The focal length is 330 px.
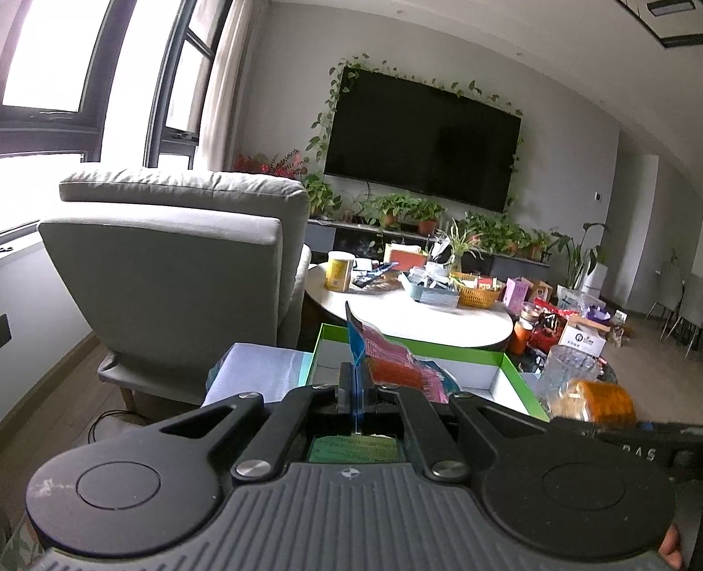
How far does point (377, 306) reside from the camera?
101.5cm

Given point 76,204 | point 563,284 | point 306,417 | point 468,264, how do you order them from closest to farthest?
point 306,417 < point 76,204 < point 468,264 < point 563,284

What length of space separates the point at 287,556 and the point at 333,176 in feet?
8.909

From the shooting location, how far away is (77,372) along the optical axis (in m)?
0.943

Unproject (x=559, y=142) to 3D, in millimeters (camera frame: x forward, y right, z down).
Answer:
(2590, 2027, -1413)

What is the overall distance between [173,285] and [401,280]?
830mm

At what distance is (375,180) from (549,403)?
2.435 metres

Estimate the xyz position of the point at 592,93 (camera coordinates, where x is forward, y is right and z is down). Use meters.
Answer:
(2.294, 2.431, -1.970)

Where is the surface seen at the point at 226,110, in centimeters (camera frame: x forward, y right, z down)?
(202.4, -87.9, -124.5)

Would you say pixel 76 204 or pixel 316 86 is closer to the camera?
pixel 76 204

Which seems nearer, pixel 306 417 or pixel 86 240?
pixel 306 417

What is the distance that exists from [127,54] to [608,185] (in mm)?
4327

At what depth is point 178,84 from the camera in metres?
1.658

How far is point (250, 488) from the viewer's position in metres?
0.051

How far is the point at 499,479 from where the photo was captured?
52 mm

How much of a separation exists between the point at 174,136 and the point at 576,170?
3541 mm

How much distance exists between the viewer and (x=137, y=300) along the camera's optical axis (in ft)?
2.057

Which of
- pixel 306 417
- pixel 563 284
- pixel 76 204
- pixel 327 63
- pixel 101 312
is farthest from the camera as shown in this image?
pixel 563 284

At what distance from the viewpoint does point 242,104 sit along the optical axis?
2230 mm

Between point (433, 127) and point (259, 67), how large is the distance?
1509 millimetres

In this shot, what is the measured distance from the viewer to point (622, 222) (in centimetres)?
314.2

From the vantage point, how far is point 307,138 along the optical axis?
245.7 centimetres
